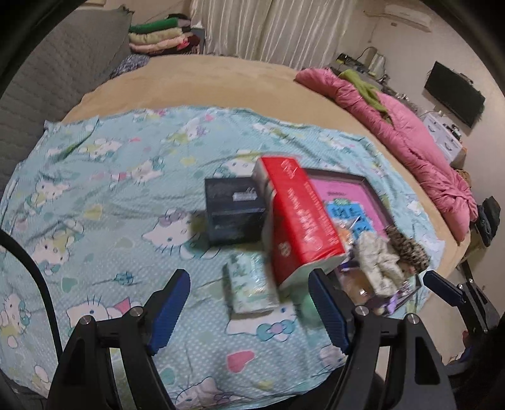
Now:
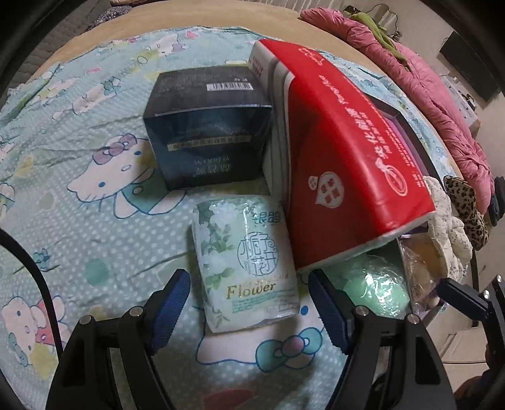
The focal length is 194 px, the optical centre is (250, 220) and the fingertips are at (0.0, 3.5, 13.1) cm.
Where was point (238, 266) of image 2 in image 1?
[249, 281]
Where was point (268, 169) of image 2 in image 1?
[263, 237]
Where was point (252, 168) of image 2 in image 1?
[255, 236]
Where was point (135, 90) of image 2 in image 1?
[177, 173]
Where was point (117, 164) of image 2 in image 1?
[177, 227]
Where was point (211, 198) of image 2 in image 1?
[235, 251]
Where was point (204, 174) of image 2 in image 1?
[231, 239]
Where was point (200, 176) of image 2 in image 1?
[229, 239]
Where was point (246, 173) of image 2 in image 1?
[252, 238]
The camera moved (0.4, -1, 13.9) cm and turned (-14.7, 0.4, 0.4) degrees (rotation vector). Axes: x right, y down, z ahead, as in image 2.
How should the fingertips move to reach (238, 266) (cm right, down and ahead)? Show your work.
In image 1: (249, 281)
Lens distortion: too large to triangulate
Depth ≈ 10.3 cm
Right of the camera = (x - centre x) · depth / focal length = (238 - 250) · 10.3 / 194 = -0.6 cm
Down from the camera = (y - centre y) · depth / focal length = (266 - 220) · 10.3 / 194 = 2.4 cm
From the fingertips = (right, down, depth) - fingertips = (-0.6, 2.4, 10.3) - (0.0, 3.5, 13.1) = (-0.6, -1.1, -2.8) cm
Between the fingers? maybe
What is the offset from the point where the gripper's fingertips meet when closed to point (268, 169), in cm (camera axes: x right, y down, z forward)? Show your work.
In image 1: (263, 237)
Lens distortion: small
Without the rotation = (263, 237) rotated by (14.7, -0.4, -0.4) degrees = (262, 187)
Parallax in y = 187 - 169 = 18 px
Pixels from centre = 187 - 220 = -33 px
Depth = (focal length · move down - pixels from centre · move ahead) / parallax = (194 · (-1) - (-33) · 13.9) / 18 = (-194 - (-458.7)) / 18 = 264.7 / 18 = 14.7 cm
Right of the camera = (x - centre x) · depth / focal length = (268 - 250) · 14.7 / 194 = 1.4 cm
Down from the camera = (y - centre y) · depth / focal length = (169 - 220) · 14.7 / 194 = -3.9 cm
From the fingertips = (right, down, depth) - fingertips = (1.4, -3.9, 14.7) - (0.0, 3.5, 13.1) = (1.4, -7.4, 1.6) cm
Between the fingers? no
